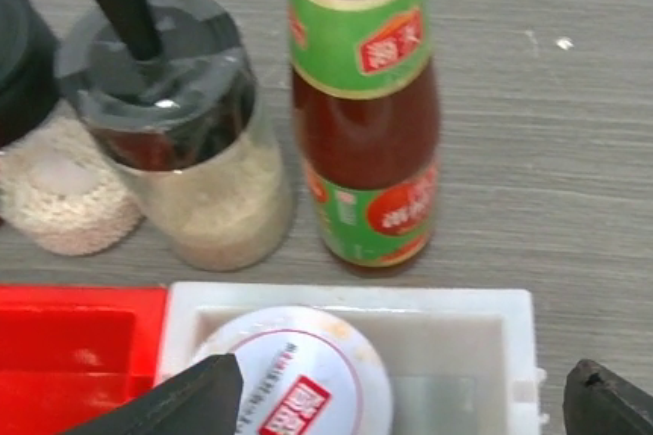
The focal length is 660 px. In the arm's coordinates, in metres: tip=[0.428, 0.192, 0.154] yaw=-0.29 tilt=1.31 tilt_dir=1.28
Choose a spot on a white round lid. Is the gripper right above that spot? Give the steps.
White round lid: at (315, 408)
Where the gripper would land: (399, 420)
Offset right in the picture ≈ -0.024 m
Offset up in the picture ≈ 0.002 m
Picture right, in the arm's axes = (cos(yaw), sin(yaw)) = (cos(-0.29), sin(-0.29)) = (0.958, -0.286)
Picture up, in the arm's axes = (-sin(yaw), cos(yaw)) = (0.286, 0.958)
Move = offset right * picture right + offset up * picture up = -0.024 * (0.958, -0.286) + 0.002 * (0.286, 0.958) = (-0.022, 0.009) m
Target = tip + move = (0.428, 0.192) + (-0.022, 0.009) = (0.406, 0.201) m
Length of the move = sqrt((-0.022)^2 + 0.009^2) = 0.024 m
Lined up (within 0.02 m)? 0.024 >= 0.02, so no
